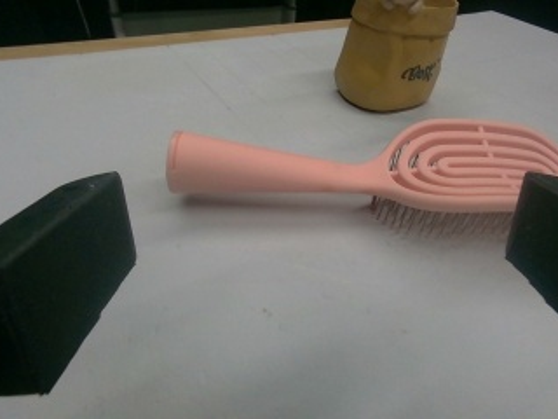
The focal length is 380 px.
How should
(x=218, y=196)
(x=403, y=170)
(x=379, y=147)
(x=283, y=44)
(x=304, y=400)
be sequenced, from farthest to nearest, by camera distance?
1. (x=283, y=44)
2. (x=379, y=147)
3. (x=218, y=196)
4. (x=403, y=170)
5. (x=304, y=400)

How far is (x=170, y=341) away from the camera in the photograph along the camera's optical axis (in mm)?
145

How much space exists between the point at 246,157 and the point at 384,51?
15.2 cm

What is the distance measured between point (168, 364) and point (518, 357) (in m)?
0.14

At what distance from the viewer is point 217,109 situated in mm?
289

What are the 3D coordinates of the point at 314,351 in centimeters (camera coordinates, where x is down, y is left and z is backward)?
(5.4, -1.4, -14.4)

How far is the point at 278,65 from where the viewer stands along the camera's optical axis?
367 millimetres

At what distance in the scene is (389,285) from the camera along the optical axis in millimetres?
169

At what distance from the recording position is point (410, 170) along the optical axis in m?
0.19

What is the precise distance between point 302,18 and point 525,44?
4.923 ft

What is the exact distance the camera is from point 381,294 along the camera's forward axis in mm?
165

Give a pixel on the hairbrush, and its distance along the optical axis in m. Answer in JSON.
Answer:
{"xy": [351, 168], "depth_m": 0.191}

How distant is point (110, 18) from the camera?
4.835 feet

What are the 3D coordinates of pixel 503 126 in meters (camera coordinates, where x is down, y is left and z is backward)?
(-0.047, -0.127, -0.206)

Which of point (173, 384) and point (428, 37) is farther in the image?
point (428, 37)

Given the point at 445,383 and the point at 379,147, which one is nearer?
the point at 445,383

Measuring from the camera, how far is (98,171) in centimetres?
22.2

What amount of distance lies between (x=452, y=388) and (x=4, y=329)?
138 millimetres
